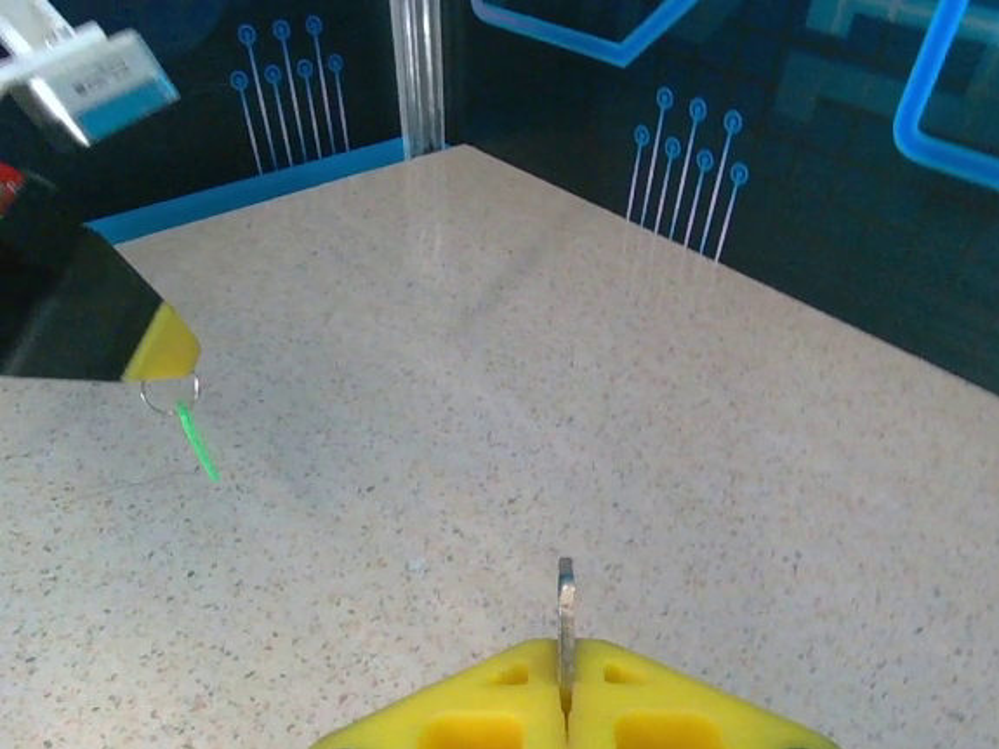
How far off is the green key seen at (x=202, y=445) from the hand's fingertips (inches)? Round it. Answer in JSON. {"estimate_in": 16}
